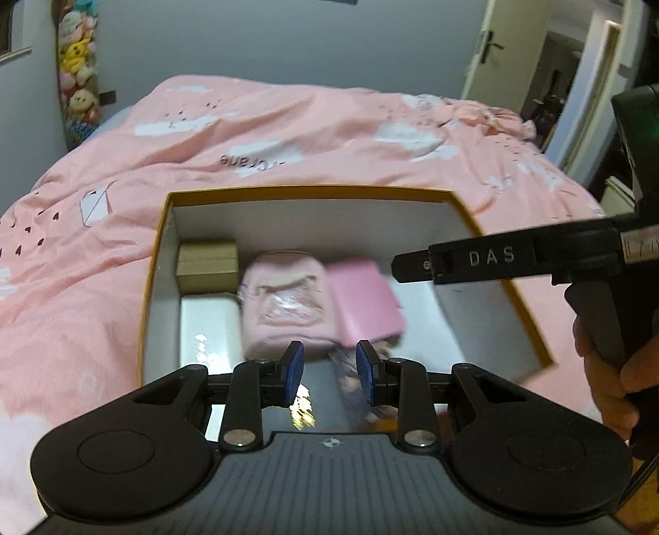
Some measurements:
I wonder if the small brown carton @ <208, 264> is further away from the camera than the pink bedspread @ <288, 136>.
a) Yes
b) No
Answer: b
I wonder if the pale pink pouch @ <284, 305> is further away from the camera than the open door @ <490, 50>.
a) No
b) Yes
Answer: a
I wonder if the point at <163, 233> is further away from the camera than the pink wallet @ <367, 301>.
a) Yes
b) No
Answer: b
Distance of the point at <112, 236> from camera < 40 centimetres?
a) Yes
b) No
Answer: a
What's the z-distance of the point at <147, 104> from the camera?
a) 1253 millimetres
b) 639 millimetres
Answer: b
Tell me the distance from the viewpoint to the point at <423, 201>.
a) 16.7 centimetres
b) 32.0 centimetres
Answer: b
